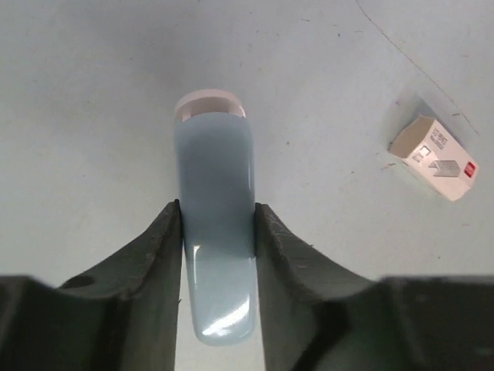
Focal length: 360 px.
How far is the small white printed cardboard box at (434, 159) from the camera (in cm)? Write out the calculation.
Actual size ≈ 3.0 cm
Edges: (420, 177), (453, 139)
Apparent size = √((453 - 420)² + (177 - 139)²) = 50 px
Depth = focal length · actual size / apparent size = 360 · 3.0 / 50 = 21.6 cm
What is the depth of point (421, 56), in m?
0.223
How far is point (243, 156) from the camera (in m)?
0.131
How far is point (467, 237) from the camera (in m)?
0.267
